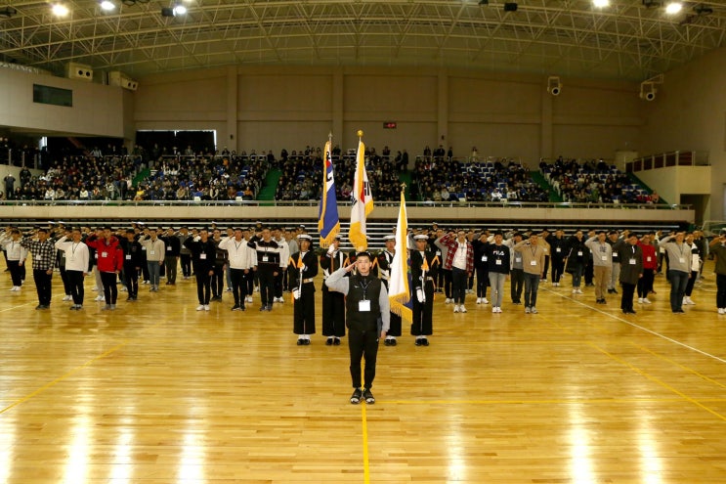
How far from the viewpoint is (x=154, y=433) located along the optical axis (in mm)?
5688

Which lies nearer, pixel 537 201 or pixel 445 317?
pixel 445 317

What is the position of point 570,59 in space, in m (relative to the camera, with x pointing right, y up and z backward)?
(12.02, 10.60, -36.03)

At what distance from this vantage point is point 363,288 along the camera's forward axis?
21.5 feet

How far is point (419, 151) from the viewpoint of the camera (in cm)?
3938

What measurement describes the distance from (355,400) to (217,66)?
118 ft

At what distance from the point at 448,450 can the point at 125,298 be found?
1163 centimetres

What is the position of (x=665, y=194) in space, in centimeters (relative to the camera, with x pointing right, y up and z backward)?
(1612, 255, -3303)

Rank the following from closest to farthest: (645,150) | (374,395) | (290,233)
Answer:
(374,395), (290,233), (645,150)

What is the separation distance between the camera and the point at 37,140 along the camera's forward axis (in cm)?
3950

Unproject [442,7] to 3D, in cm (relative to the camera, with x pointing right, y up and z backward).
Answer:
(388, 1149, -3042)

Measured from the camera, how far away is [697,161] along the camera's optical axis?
32.2 meters

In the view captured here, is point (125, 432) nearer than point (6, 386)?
Yes

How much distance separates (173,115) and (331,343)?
3343 cm

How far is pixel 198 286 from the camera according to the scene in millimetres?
12852

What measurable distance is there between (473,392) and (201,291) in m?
7.44

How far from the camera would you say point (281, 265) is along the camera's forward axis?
47.2ft

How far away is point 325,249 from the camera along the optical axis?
10.0 m

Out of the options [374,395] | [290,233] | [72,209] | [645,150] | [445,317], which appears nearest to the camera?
[374,395]

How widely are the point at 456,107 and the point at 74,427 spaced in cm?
3584

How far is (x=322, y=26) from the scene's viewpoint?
1297 inches

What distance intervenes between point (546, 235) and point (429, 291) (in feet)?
34.9

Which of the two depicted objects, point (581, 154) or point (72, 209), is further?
point (581, 154)
